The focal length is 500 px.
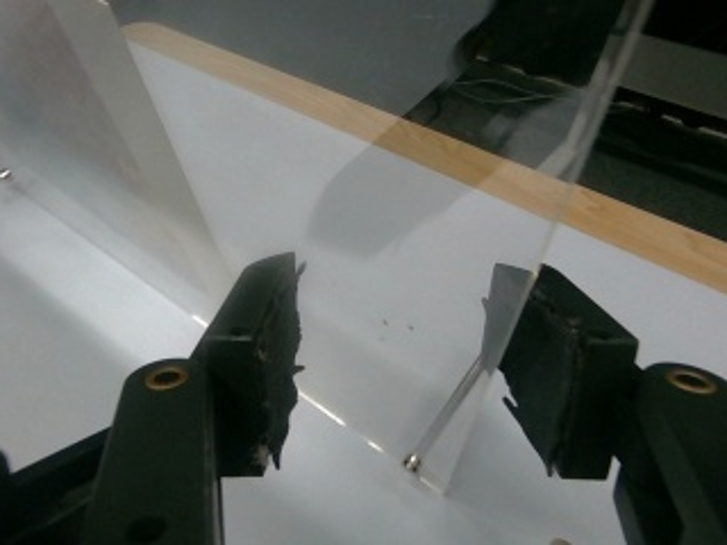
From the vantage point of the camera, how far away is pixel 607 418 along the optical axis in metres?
0.077

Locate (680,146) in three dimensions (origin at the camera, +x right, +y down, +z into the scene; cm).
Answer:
(113.0, -45.1, 179.0)

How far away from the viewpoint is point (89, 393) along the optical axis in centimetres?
22.1

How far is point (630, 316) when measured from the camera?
0.285m

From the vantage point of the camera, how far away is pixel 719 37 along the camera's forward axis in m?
1.522

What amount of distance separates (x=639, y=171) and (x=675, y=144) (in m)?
0.238

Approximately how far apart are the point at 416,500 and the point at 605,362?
151 millimetres

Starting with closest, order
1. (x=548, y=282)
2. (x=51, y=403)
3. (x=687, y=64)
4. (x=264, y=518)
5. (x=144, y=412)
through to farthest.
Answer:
(x=144, y=412) → (x=548, y=282) → (x=264, y=518) → (x=51, y=403) → (x=687, y=64)

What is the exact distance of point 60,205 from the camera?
29.5 centimetres

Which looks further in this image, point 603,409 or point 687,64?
point 687,64

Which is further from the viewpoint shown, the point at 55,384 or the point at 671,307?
the point at 671,307

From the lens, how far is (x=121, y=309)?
25.6cm

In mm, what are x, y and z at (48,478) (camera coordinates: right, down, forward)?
(-41, 27, 62)

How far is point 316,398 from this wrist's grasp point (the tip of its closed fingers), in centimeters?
12.7

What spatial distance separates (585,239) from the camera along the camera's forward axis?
0.332 metres

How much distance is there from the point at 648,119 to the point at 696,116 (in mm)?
147

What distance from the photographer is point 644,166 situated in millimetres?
1724

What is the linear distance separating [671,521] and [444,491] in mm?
153

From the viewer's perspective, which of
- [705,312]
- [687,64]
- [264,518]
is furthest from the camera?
[687,64]

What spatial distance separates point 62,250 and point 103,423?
4.91 inches

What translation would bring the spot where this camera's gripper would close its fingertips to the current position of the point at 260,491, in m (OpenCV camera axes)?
(-0.047, 0.082, 0.085)

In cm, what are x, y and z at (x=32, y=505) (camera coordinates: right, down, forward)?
(-4.2, 2.9, 6.0)

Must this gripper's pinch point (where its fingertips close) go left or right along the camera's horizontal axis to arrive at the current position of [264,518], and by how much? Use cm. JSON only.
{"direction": "left", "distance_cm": 4.4}

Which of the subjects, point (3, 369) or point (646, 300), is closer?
point (3, 369)

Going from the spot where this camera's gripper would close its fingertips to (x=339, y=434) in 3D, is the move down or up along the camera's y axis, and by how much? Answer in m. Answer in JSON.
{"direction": "down", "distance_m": 0.065}

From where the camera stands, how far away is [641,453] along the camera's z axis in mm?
70

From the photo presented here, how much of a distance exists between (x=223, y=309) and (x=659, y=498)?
0.069 metres
